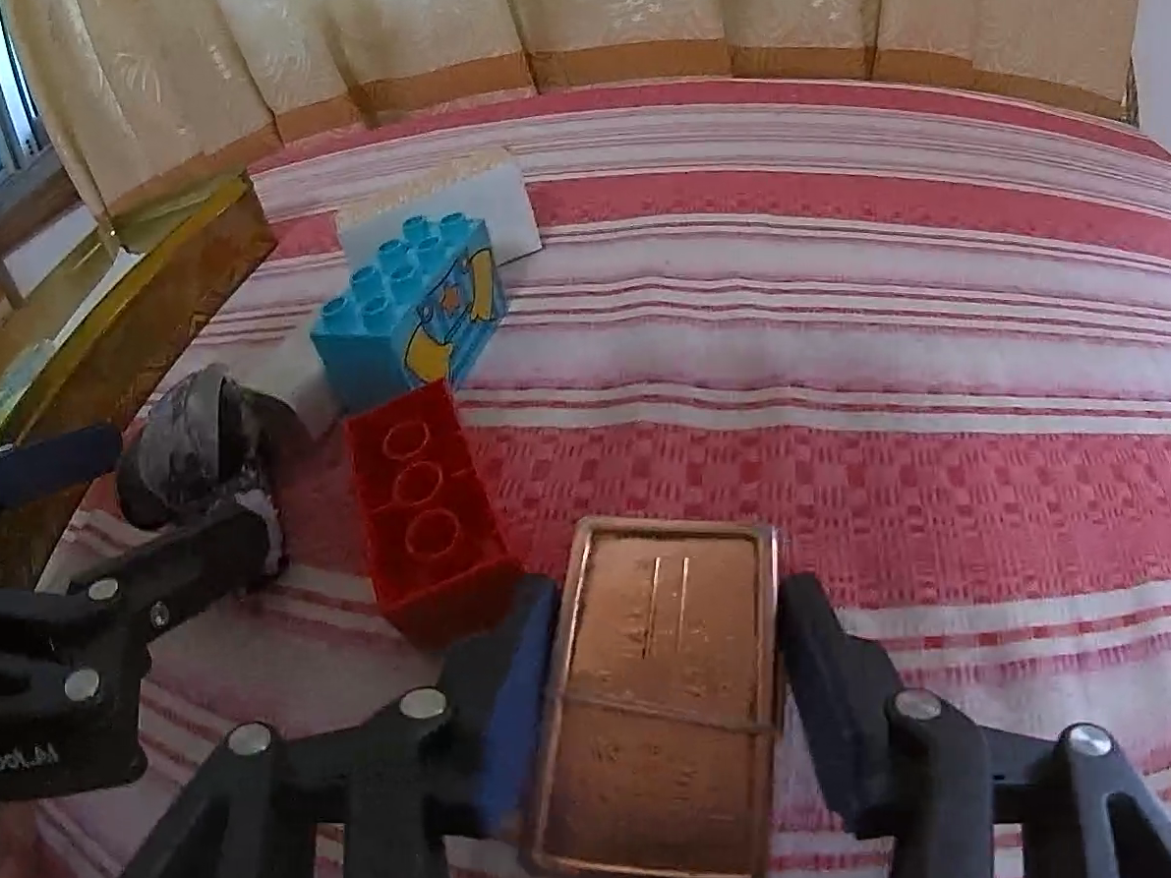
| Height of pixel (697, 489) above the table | 0.0 cm |
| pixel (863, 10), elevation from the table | 6.0 cm |
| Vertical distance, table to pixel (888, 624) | 0.0 cm |
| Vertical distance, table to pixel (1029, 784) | 4.0 cm |
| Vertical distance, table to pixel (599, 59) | 2.3 cm |
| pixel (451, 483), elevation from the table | 2.0 cm |
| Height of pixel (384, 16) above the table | 9.7 cm |
